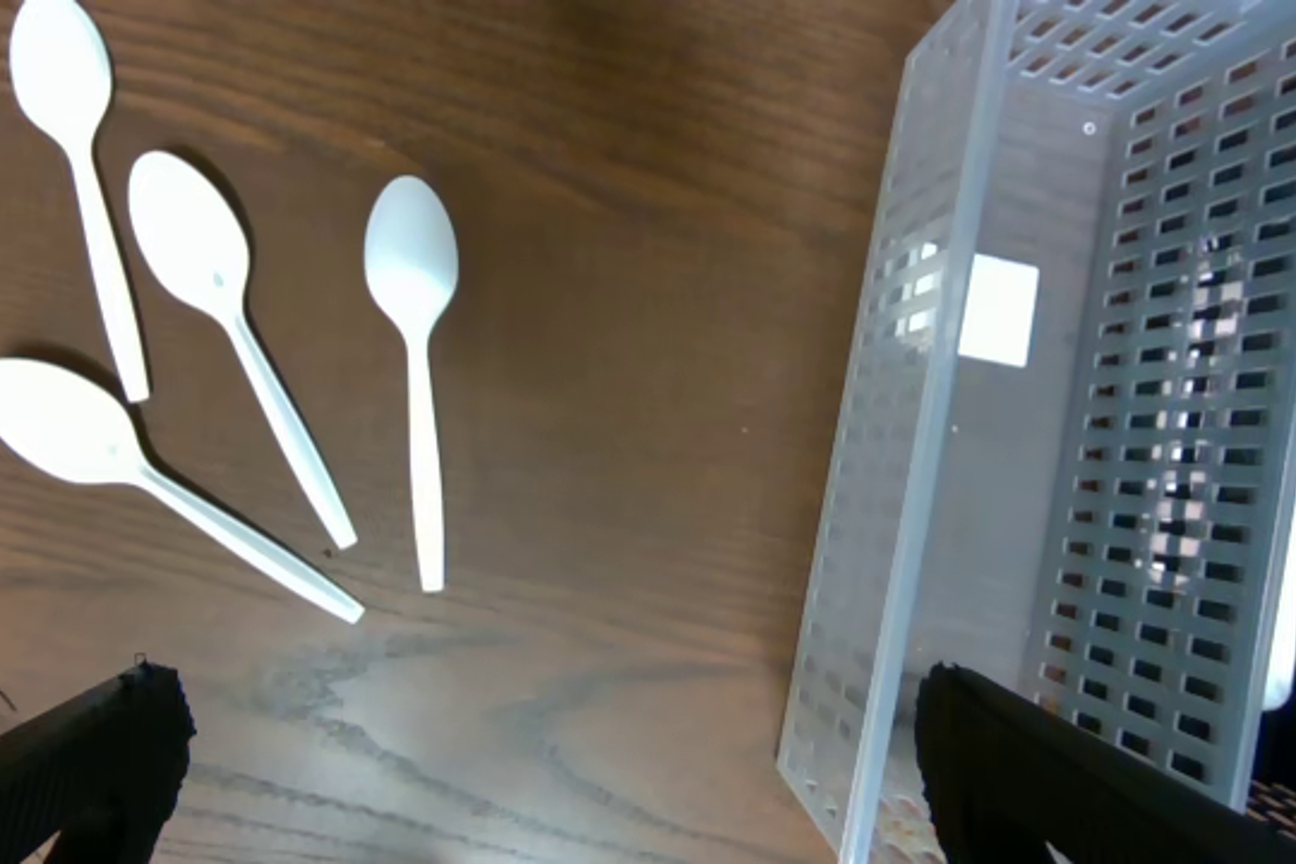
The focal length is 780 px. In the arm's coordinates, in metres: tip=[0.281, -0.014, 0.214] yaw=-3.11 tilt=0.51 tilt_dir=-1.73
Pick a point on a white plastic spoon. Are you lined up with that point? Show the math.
White plastic spoon: pixel (61, 63)
Spot straight below the gripper: (481, 539)
Gap right in the picture ≈ -0.169 m
Gap up in the picture ≈ 0.187 m
Picture right, in the arm's axes = (cos(yaw), sin(yaw)) = (cos(-3.11), sin(-3.11)) = (-1.000, -0.032)
Picture up, in the arm's axes = (-sin(yaw), cos(yaw)) = (0.032, -1.000)
Move = gap right × picture right + gap up × picture up = -0.169 × (-1.000, -0.032) + 0.187 × (0.032, -1.000) = (0.175, -0.182) m
Target = tip + move = (0.281, -0.014) + (0.175, -0.182) = (0.456, -0.196) m
Length of the move = √(0.175² + (-0.182)²) = 0.252 m
Lined up (within 0.02 m)? 0.252 ≥ 0.02, so no
